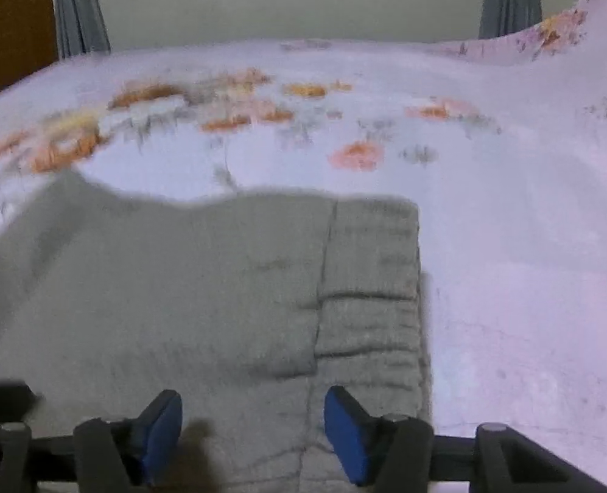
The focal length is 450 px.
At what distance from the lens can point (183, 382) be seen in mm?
162

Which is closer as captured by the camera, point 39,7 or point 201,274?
point 201,274

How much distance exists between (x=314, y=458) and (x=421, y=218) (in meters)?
0.254

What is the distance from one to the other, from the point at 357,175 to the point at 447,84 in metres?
0.398

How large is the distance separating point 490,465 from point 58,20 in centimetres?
218.9

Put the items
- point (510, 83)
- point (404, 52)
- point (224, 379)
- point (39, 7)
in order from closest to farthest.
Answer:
1. point (224, 379)
2. point (510, 83)
3. point (404, 52)
4. point (39, 7)

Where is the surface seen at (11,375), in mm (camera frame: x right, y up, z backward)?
(-136, -58, -174)

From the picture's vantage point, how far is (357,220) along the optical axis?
0.229 m

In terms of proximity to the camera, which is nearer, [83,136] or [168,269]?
[168,269]

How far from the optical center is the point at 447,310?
0.262 meters

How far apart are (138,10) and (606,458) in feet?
7.047

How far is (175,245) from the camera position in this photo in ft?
0.778

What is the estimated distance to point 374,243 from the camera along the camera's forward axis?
0.685 ft

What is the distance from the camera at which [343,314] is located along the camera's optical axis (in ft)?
0.563

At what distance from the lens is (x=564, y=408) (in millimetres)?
199

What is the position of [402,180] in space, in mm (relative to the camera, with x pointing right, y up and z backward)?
(90, 61, -405)

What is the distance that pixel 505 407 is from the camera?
0.665 feet
